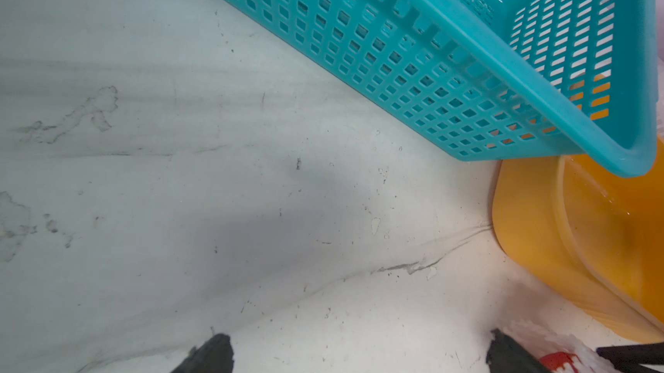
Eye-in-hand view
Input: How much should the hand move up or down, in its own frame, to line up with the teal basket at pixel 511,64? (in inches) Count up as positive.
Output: 3.4
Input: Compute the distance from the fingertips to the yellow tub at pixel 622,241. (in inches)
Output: 13.9
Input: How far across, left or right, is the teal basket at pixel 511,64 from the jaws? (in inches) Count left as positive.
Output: -2.3
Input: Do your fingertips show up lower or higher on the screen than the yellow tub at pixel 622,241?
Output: lower
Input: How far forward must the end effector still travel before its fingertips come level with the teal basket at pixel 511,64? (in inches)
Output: 2.0
